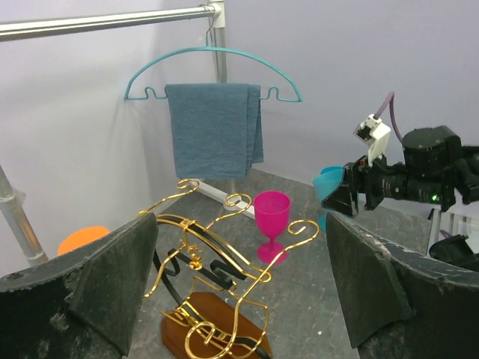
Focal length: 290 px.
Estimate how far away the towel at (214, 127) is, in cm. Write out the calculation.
Physical size ≈ 23.0 cm
Edges: (212, 84), (217, 179)
Apparent size = √((217 - 212)² + (179 - 84)²) = 95 px
Distance from the camera = focal length · physical size / apparent size = 290 · 23.0 / 95 = 70.2 cm
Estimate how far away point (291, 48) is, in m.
0.84
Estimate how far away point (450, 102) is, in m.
0.69
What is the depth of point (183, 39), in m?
0.80
